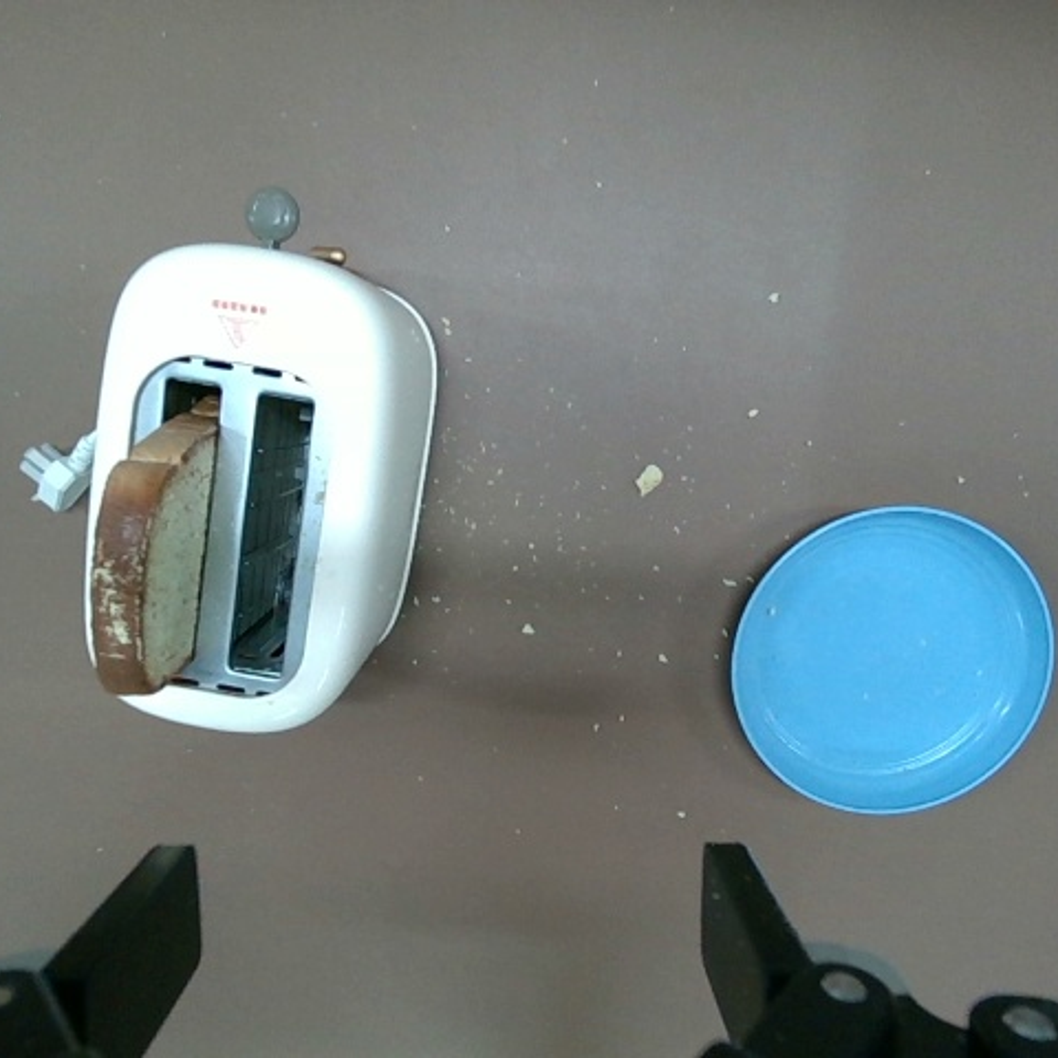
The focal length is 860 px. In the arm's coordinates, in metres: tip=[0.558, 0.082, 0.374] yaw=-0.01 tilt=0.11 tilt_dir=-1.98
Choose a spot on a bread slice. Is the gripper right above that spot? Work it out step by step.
Bread slice: pixel (155, 505)
Going straight down, the gripper lands at: (517, 522)
Offset right in the picture: about -0.125 m
Offset up in the picture: about 0.047 m
Picture right, in the arm's axes = (cos(yaw), sin(yaw)) = (cos(-0.01), sin(-0.01)) = (1.000, -0.010)
Picture up, in the arm's axes = (-sin(yaw), cos(yaw)) = (0.010, 1.000)
Move = offset right * picture right + offset up * picture up = -0.125 * (1.000, -0.010) + 0.047 * (0.010, 1.000) = (-0.125, 0.048) m
New position = tip + move = (0.558, 0.082) + (-0.125, 0.048) = (0.433, 0.130) m
Distance to move = sqrt((-0.125)^2 + 0.048^2) = 0.134 m
Lined up (within 0.02 m)? 0.134 >= 0.02, so no
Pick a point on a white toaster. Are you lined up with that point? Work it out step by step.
White toaster: pixel (316, 358)
Going straight down, the gripper lands at: (517, 522)
Offset right in the picture: about -0.079 m
Offset up in the picture: about 0.100 m
Picture right, in the arm's axes = (cos(yaw), sin(yaw)) = (cos(-0.01), sin(-0.01)) = (1.000, -0.010)
Picture up, in the arm's axes = (-sin(yaw), cos(yaw)) = (0.010, 1.000)
Move = offset right * picture right + offset up * picture up = -0.079 * (1.000, -0.010) + 0.100 * (0.010, 1.000) = (-0.078, 0.101) m
New position = tip + move = (0.558, 0.082) + (-0.078, 0.101) = (0.480, 0.183) m
Distance to move = sqrt((-0.078)^2 + 0.101^2) = 0.128 m
Lined up (within 0.02 m)? 0.128 >= 0.02, so no
